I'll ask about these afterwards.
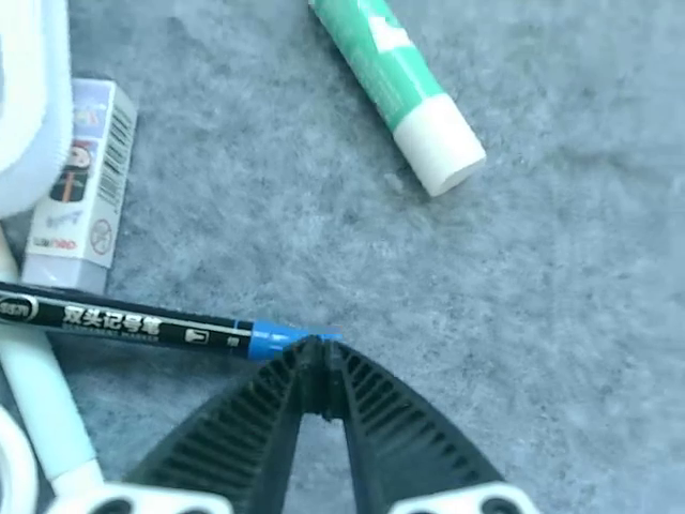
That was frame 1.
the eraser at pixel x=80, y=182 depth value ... 0.13 m.
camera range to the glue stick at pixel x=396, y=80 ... 0.14 m.
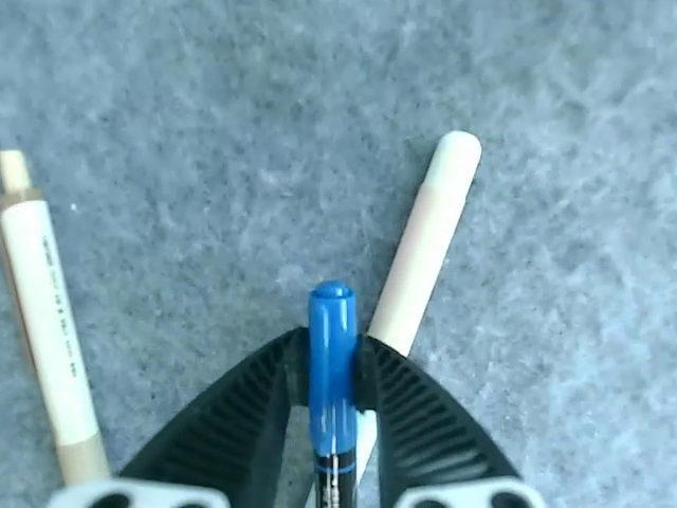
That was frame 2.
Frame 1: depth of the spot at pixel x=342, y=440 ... 0.14 m.
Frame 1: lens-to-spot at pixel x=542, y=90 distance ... 0.16 m.
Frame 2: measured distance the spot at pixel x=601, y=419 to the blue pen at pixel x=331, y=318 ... 0.09 m.
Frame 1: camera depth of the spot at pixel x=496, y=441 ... 0.14 m.
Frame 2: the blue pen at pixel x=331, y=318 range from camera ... 0.11 m.
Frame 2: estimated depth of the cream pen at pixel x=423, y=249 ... 0.12 m.
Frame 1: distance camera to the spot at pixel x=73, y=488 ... 0.13 m.
